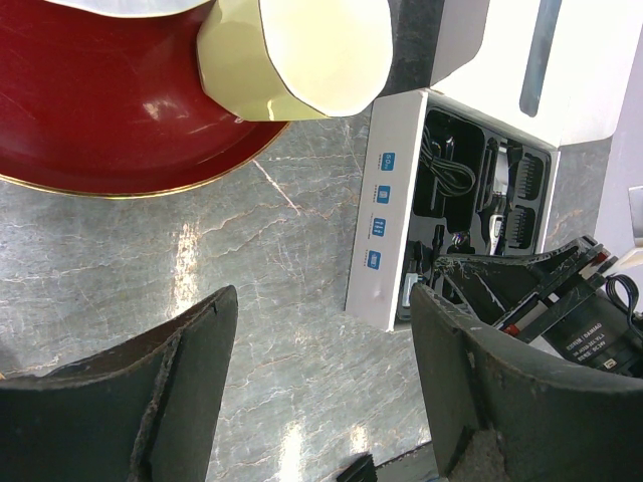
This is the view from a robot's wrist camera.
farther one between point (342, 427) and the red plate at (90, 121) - Point (342, 427).
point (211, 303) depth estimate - 118 millimeters.
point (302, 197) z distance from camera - 336 millimeters.
